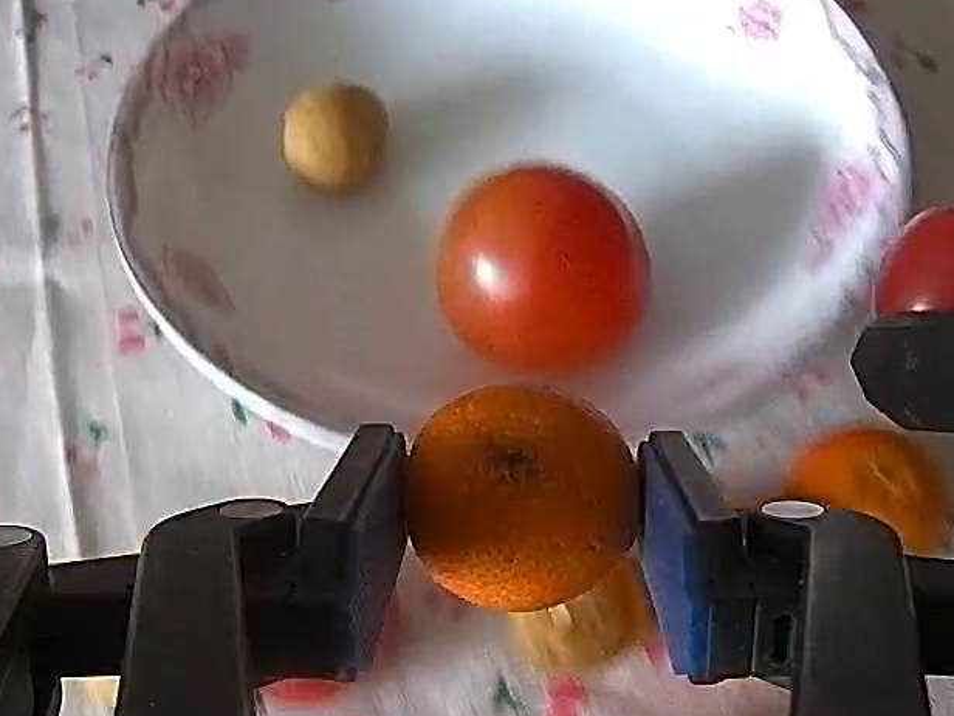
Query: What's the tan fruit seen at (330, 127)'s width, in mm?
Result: About 24mm.
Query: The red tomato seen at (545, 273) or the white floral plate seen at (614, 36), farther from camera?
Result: The white floral plate is the farther one.
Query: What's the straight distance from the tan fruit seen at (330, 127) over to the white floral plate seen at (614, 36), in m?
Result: Just about 0.089m.
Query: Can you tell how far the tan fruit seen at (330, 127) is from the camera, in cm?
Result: 26.5cm from the camera.
